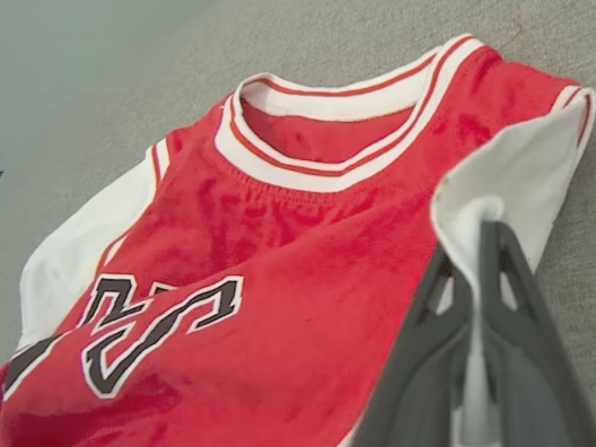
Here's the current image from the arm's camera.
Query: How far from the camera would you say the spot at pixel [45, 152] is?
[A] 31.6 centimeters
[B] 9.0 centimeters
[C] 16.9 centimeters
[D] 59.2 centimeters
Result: [D]
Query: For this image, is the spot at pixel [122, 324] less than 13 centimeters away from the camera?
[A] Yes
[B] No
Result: [B]
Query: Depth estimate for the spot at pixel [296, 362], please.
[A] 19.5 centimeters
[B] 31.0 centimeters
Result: [A]
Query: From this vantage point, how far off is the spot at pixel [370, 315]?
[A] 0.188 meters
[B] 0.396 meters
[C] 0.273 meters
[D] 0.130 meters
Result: [A]
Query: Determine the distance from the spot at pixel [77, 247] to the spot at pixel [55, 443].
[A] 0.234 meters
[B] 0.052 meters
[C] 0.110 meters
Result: [C]
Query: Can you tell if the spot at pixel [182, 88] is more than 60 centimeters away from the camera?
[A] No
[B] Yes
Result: [A]
